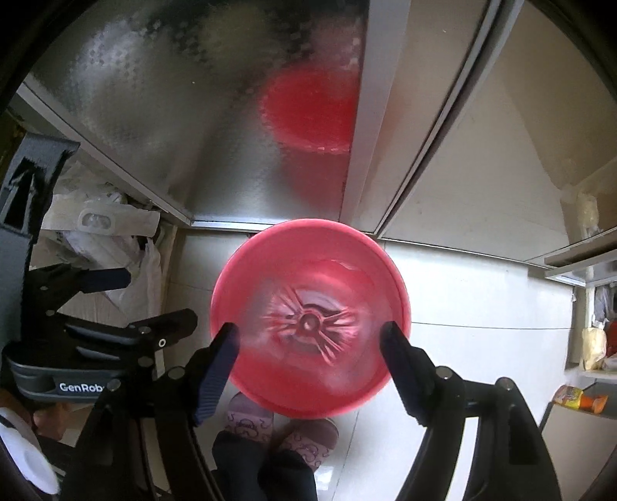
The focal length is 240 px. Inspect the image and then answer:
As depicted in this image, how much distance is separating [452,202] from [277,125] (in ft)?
0.746

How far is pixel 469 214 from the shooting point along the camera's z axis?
27.6 cm

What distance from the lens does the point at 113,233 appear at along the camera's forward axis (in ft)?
0.953

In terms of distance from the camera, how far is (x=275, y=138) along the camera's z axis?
19.5 cm

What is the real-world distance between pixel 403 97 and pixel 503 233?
332 mm

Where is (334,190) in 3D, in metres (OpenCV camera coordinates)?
(0.032, -0.092, 0.292)

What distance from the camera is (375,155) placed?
0.196m

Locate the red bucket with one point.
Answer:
(247,270)

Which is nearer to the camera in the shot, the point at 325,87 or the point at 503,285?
the point at 325,87

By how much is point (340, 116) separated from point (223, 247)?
0.415 meters

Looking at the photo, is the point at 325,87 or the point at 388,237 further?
the point at 388,237

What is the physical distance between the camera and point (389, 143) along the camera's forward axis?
0.176m

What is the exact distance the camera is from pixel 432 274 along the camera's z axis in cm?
46.4

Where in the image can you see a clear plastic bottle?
(309, 324)

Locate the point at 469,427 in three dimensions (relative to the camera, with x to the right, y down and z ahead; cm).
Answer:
(40.7, 42.1, 38.5)

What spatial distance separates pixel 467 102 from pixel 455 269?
0.438 meters

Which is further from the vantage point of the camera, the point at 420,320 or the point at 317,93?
the point at 420,320

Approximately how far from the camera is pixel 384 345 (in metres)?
0.108

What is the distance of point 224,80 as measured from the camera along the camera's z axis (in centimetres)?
12.3
